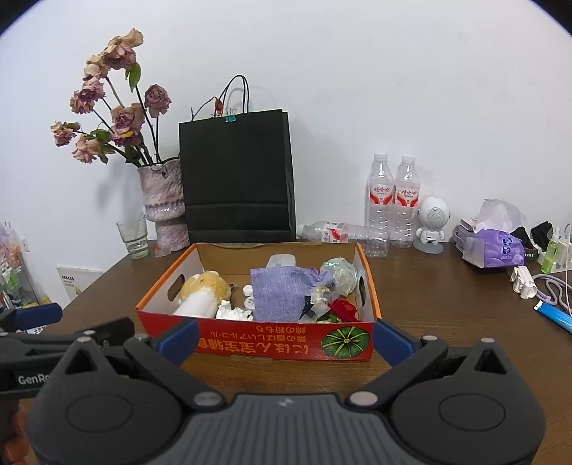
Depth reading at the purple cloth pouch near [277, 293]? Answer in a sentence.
It's roughly 36.8 centimetres from the lens.
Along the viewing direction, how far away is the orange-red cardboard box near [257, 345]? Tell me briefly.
32.7 centimetres or so.
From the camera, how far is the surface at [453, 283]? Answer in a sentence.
It's about 46.8 centimetres away.
